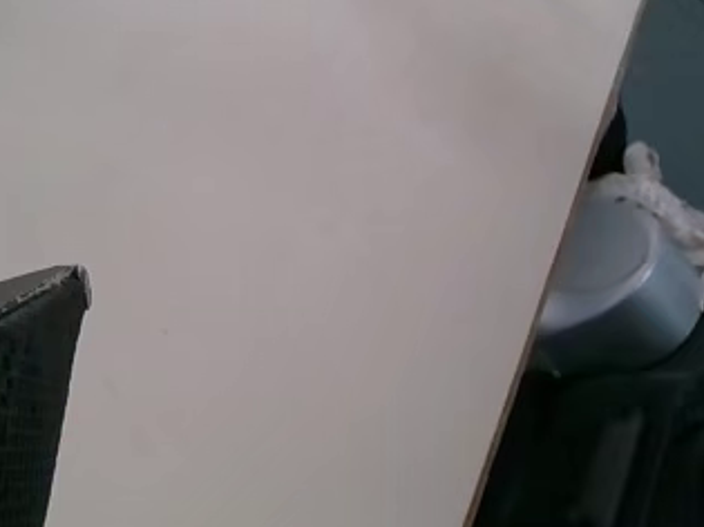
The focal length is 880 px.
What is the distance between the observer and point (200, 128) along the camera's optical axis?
0.622ft

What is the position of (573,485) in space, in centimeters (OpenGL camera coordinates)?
(7.8, -7.9, -31.7)

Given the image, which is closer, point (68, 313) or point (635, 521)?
point (68, 313)

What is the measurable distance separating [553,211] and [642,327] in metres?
0.167

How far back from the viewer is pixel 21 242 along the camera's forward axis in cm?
15.9

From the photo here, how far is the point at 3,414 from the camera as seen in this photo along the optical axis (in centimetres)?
7.5

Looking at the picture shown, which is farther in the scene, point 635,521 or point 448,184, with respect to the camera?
point 635,521

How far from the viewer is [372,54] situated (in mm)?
227

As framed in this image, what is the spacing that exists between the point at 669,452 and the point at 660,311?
0.323 feet

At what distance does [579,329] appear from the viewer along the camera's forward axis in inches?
15.35

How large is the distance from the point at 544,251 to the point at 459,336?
0.042 metres

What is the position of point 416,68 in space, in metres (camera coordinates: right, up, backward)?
(0.017, 0.052, -0.234)

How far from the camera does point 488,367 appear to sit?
8.23 inches

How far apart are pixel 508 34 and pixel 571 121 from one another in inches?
1.26

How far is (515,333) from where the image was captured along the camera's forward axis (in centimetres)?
21.8

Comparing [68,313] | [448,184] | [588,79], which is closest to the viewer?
[68,313]

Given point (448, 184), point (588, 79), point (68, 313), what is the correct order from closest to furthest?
point (68, 313) → point (448, 184) → point (588, 79)

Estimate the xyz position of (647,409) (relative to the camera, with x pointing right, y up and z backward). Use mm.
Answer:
(106, -53, -324)

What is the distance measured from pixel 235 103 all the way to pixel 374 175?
3.8cm

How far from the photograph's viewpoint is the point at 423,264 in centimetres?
21.0

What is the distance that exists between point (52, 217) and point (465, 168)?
0.360 ft

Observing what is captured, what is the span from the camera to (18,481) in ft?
0.257
